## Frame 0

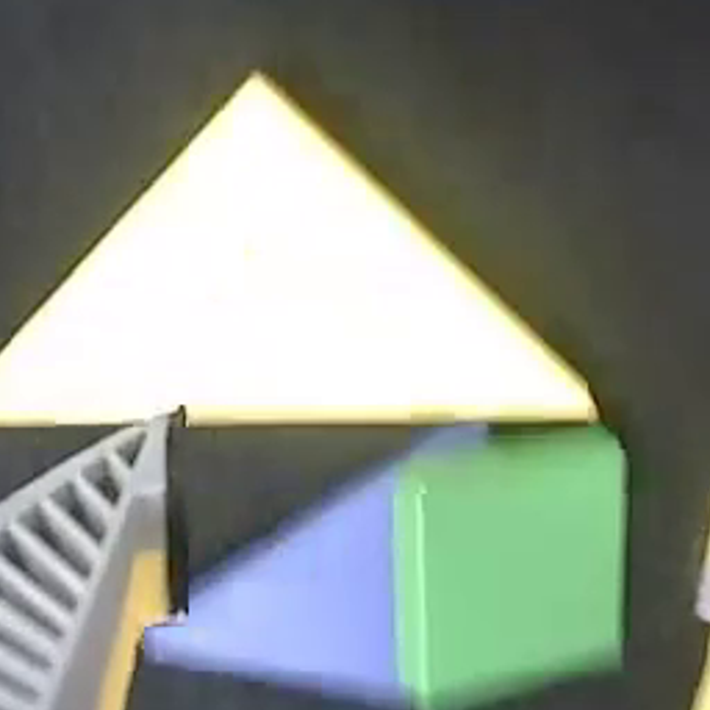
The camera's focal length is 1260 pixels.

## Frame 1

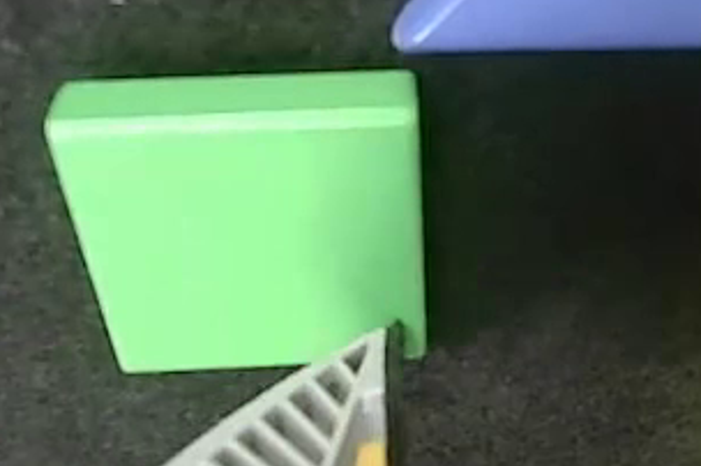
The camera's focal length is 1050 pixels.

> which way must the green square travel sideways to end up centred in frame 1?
right
